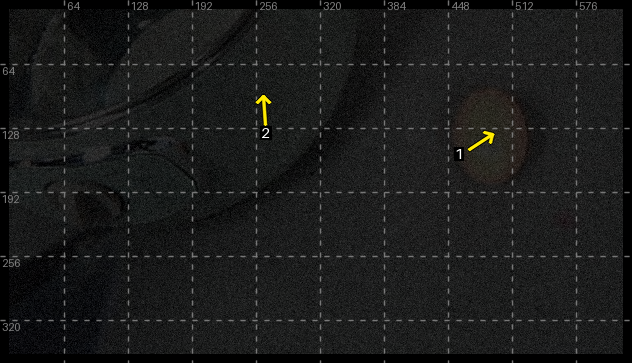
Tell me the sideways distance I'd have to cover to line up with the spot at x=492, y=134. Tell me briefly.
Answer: 5.8 cm right, roughly.
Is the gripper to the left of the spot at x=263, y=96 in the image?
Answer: No.
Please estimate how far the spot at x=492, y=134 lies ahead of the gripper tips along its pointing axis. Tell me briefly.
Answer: Approx. 26.6 cm.
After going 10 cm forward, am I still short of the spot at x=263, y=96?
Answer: Yes.
